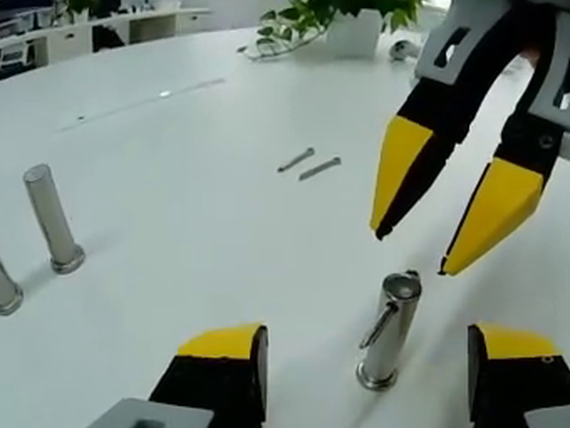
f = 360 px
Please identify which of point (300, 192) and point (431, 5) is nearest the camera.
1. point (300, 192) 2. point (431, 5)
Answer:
1
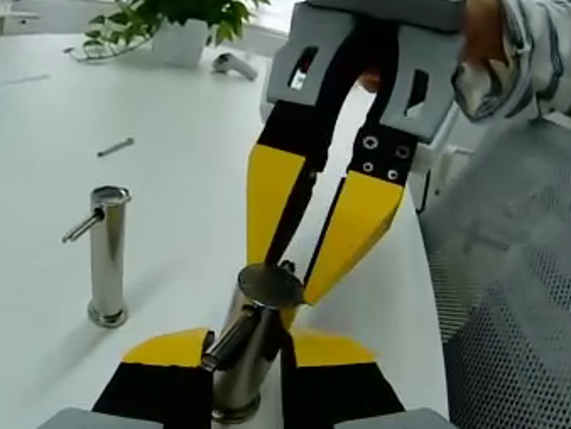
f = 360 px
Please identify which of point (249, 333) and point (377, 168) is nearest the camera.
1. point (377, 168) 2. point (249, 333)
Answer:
2
